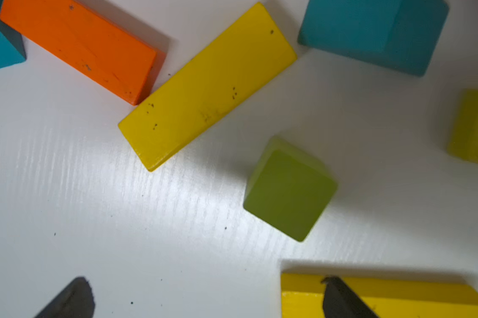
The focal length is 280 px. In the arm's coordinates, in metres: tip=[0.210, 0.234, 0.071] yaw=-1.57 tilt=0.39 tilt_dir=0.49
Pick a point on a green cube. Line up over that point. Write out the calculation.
Green cube: pixel (290, 183)
Spot straight below the gripper: (226, 214)
Gap right in the picture ≈ 0.030 m
Gap up in the picture ≈ 0.027 m
Picture right, in the arm's axes = (cos(yaw), sin(yaw)) = (cos(-1.57), sin(-1.57)) = (0.001, -1.000)
Picture up, in the arm's axes = (-sin(yaw), cos(yaw)) = (1.000, 0.001)
Move = gap right * picture right + gap up * picture up = 0.030 * (0.001, -1.000) + 0.027 * (1.000, 0.001) = (0.027, -0.030) m
Target = tip + move = (0.210, 0.234) + (0.027, -0.030) = (0.237, 0.204) m
Length of the move = sqrt(0.027^2 + (-0.030)^2) = 0.040 m
Lined up before the move (within 0.02 m)? 0.040 >= 0.02, so no
